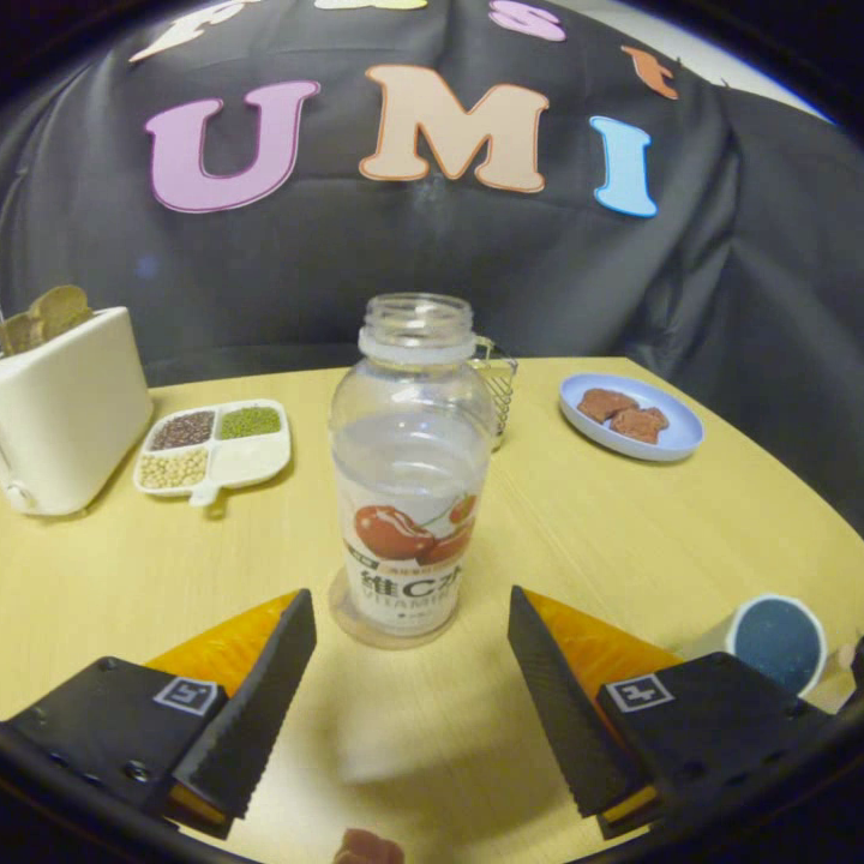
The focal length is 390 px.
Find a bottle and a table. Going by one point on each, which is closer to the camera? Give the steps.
Bottle: at (412, 480), depth ≈ 12.5 cm
Table: at (606, 528), depth ≈ 29.2 cm
Depths: 12.5 < 29.2
Closer: bottle
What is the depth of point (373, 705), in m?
0.161
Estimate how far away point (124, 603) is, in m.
0.184
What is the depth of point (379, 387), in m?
0.120
